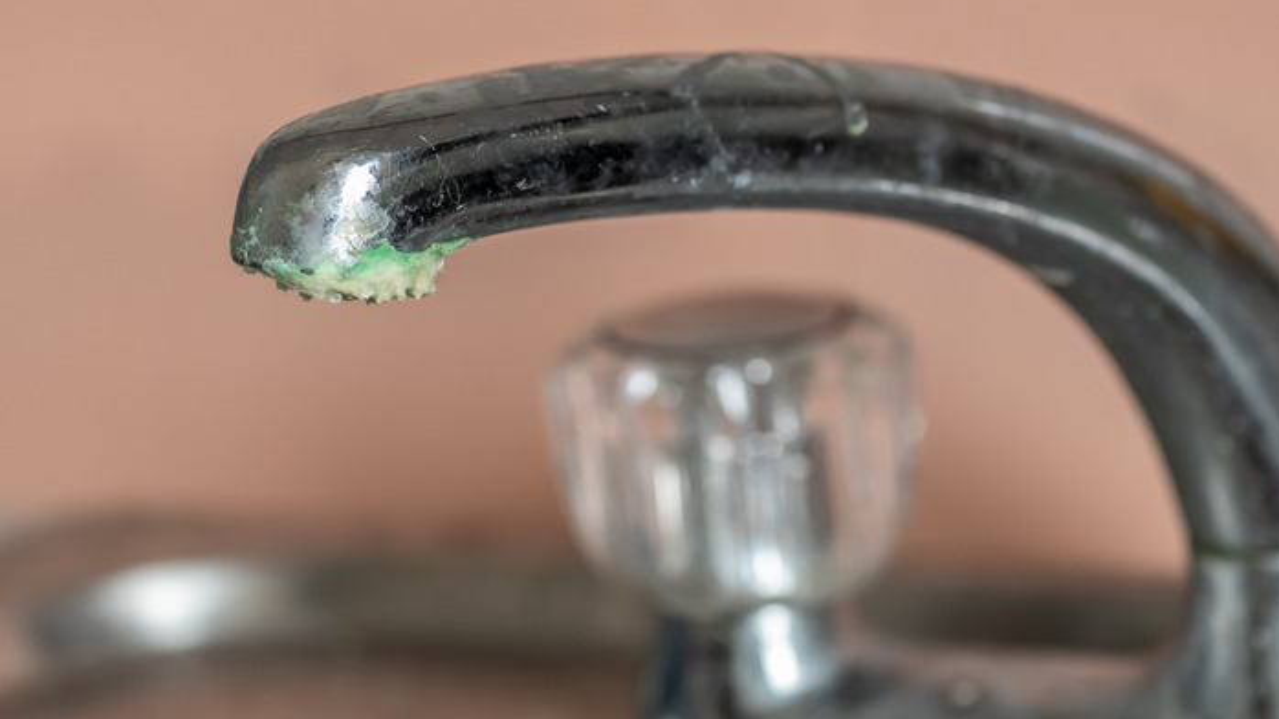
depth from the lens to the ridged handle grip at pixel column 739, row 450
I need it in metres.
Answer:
0.363 metres
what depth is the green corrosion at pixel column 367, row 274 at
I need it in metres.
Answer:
0.244 metres
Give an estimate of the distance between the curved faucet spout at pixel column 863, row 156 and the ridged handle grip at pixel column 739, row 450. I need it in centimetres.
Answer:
9.8 centimetres
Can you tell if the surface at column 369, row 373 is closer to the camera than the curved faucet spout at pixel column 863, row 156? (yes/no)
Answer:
No
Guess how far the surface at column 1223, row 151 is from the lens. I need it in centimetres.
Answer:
39.8 centimetres
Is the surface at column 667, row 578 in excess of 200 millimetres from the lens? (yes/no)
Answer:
Yes
